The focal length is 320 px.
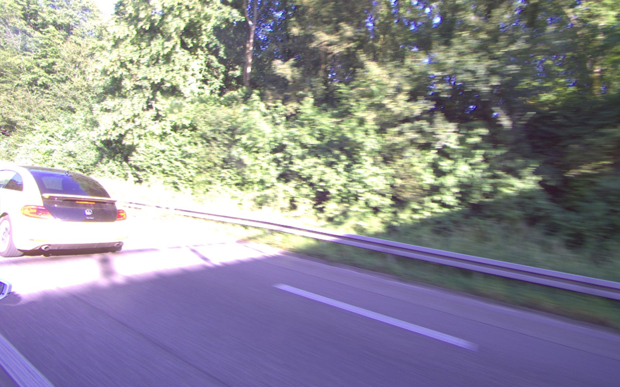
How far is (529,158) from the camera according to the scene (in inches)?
441

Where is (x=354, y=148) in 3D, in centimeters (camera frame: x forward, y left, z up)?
(1236, -165, 201)

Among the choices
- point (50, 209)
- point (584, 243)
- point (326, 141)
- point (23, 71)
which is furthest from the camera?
point (23, 71)

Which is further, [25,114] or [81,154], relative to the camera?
[25,114]

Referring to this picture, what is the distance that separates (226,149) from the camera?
15.7m

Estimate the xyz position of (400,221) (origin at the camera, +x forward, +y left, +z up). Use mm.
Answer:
(10878, -3055, -645)

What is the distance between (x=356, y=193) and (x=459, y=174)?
3.56 meters

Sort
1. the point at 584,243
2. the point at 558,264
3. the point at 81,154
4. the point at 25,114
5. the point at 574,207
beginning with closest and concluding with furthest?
the point at 558,264 < the point at 584,243 < the point at 574,207 < the point at 81,154 < the point at 25,114

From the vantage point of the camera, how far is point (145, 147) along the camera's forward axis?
19.7m

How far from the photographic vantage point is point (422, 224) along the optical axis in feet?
35.1

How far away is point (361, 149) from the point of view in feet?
41.1

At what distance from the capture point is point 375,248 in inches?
324

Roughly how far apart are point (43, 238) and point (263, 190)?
10.2m

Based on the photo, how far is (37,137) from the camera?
27414mm

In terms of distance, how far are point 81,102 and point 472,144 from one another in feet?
112

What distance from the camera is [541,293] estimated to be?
6.39m

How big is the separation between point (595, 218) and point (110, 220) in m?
11.0

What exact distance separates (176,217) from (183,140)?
672 cm

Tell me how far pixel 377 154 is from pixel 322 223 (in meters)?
3.29

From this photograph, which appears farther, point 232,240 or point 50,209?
point 232,240

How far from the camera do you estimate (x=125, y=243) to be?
16.8 feet

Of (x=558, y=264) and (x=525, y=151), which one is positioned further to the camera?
(x=525, y=151)

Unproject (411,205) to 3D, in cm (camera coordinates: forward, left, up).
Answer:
(1092, -343, -12)
